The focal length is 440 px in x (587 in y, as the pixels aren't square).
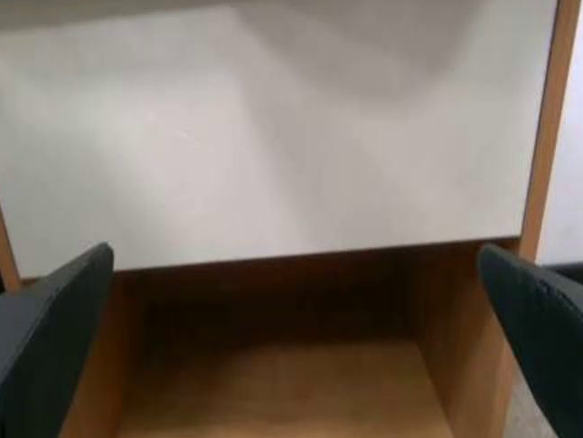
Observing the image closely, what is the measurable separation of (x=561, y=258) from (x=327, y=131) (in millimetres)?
612

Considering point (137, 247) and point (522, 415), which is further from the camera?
point (522, 415)

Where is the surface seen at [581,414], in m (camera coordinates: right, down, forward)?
(0.053, 0.027, 0.085)

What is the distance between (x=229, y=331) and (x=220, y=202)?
336 millimetres

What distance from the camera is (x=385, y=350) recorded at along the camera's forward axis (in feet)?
1.861

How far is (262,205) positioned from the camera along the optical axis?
0.965 feet

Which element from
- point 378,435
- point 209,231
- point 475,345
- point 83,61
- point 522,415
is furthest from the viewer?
point 522,415

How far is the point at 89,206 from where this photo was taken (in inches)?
11.34

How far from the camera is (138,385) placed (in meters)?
0.536

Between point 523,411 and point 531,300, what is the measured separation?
1.978ft

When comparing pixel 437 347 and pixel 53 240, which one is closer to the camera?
pixel 53 240

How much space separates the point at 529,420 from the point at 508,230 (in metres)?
0.382

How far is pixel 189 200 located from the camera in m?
0.290

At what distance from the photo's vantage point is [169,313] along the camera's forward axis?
2.071 feet

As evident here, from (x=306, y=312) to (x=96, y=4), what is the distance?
0.445 m

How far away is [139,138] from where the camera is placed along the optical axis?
274mm

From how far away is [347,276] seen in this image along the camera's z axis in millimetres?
662

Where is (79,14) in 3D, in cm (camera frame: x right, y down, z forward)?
(-12.1, -8.8, 24.7)

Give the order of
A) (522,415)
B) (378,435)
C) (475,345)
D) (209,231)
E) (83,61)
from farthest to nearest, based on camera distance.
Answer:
1. (522,415)
2. (378,435)
3. (475,345)
4. (209,231)
5. (83,61)

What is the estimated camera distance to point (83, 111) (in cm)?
26.6

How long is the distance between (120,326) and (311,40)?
37.5 centimetres

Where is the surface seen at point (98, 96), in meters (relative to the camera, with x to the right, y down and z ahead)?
(-0.118, -0.056, 0.263)
